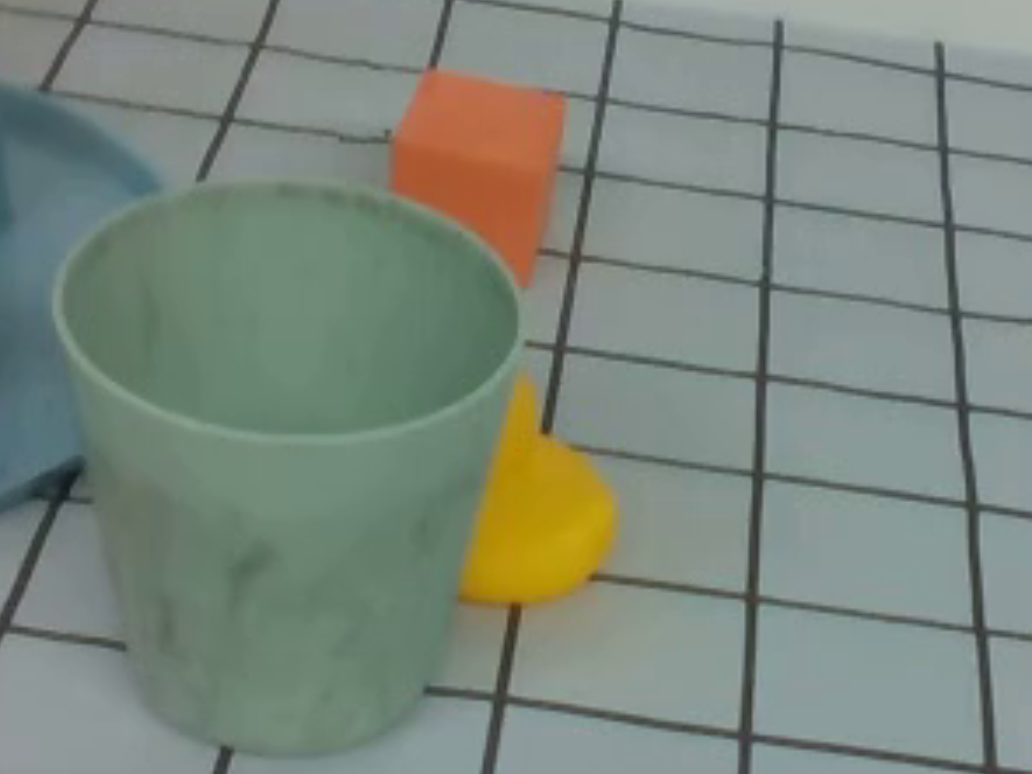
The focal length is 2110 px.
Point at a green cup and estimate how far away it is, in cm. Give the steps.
Pixel: (288, 351)
Edge pixels: (286, 183), (286, 751)
Size in the image = 751 − 183 = 568 px
Actual size ≈ 9.9 cm
Depth = focal length × actual size / size in the image = 2110 × 9.9 / 568 = 36.8 cm
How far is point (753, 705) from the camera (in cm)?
38.5
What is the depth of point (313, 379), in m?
0.388
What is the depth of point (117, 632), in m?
0.377
